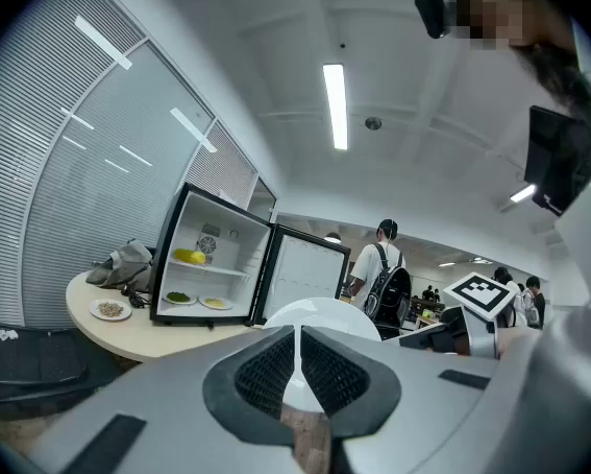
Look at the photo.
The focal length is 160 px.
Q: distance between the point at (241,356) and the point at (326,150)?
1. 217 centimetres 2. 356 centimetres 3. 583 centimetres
2
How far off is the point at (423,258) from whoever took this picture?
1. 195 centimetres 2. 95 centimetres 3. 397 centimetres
3
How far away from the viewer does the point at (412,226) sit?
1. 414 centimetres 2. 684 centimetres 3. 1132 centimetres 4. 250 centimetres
4
